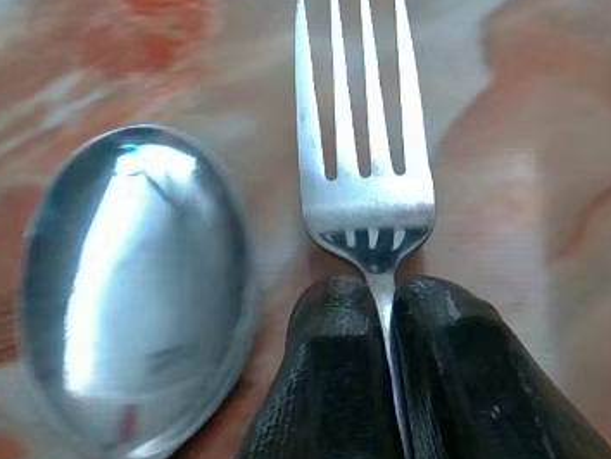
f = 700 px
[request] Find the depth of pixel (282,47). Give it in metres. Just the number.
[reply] 0.164
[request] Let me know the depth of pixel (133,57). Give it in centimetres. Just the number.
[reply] 16.8
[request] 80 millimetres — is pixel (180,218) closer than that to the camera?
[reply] No.
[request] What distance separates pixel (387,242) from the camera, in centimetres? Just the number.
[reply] 12.5
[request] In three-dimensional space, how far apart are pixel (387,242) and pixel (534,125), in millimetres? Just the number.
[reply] 43
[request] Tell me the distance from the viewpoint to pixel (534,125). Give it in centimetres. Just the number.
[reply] 14.1
